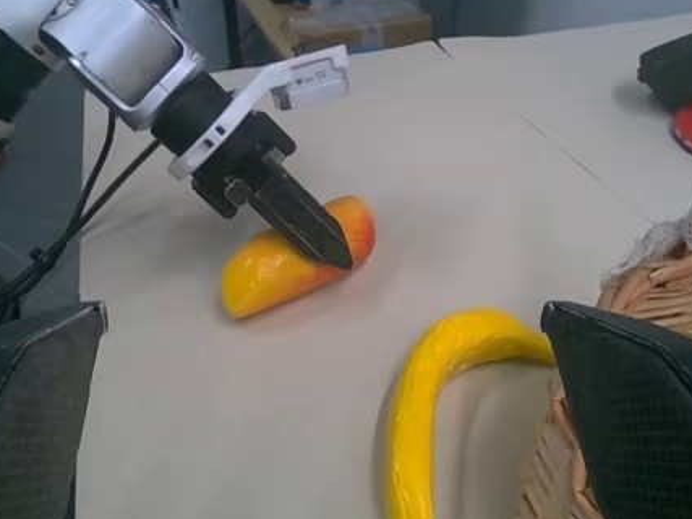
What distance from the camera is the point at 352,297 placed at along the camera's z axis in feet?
1.276

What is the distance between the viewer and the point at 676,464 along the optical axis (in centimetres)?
7.2

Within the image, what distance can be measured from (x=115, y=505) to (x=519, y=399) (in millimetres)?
198

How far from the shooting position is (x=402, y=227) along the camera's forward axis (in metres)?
0.446

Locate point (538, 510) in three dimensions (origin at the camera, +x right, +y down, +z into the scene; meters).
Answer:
(0.069, 0.091, 0.237)

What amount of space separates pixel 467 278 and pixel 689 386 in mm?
331

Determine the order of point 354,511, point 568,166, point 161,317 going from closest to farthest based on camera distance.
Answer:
point 354,511 → point 161,317 → point 568,166

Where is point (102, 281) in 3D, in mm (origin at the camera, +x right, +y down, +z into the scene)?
(-157, 14, 402)

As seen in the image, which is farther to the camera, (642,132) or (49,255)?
(642,132)

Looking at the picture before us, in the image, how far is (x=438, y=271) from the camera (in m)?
0.408

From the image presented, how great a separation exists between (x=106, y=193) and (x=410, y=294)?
0.223 m

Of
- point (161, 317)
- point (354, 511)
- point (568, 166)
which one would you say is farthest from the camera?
point (568, 166)

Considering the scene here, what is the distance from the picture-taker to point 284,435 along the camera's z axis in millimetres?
309

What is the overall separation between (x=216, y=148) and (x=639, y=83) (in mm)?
473

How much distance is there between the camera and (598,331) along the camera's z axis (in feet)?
0.296

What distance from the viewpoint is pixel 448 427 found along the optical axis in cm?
31.3

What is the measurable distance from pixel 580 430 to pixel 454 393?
0.776 ft

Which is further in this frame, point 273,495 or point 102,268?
point 102,268

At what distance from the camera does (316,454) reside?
300 mm

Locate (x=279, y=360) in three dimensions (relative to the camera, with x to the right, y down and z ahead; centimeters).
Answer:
(-3.7, 5.5, 34.8)

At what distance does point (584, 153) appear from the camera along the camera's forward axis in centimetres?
53.9
